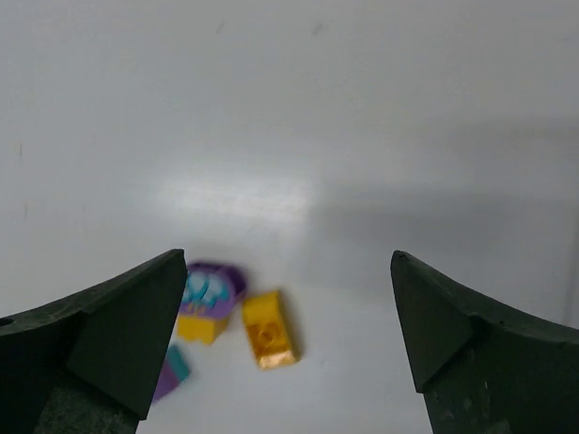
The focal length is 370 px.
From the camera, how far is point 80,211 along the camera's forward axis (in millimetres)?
353

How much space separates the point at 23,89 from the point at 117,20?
118mm

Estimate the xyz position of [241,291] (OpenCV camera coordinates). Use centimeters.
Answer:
(-4.0, 6.2, 31.0)

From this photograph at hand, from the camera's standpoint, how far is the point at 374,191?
294 millimetres

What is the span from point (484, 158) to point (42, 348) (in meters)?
0.291

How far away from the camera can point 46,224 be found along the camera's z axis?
0.362 m

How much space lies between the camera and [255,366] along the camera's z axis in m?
0.326

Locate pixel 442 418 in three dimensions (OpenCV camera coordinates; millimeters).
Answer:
(40, 52, 94)

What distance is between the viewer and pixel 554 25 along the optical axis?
0.259 m

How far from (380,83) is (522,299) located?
20.0 cm

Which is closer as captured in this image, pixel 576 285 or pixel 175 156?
pixel 576 285

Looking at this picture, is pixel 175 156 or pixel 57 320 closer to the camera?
pixel 57 320

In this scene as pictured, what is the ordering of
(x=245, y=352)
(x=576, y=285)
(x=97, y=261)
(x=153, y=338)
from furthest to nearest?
(x=97, y=261), (x=245, y=352), (x=576, y=285), (x=153, y=338)

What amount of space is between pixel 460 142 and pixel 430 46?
3.06 inches

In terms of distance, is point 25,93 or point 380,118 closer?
point 380,118

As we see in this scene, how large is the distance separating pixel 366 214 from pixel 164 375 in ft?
0.726

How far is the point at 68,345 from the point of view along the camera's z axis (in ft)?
0.254

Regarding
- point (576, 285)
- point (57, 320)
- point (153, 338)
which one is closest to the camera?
point (57, 320)

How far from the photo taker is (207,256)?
0.328m

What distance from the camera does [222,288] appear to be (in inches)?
11.65

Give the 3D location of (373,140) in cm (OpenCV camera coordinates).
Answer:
(6.7, -6.1, 29.1)

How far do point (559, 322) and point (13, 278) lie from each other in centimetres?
49.0

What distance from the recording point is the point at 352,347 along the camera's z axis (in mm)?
306
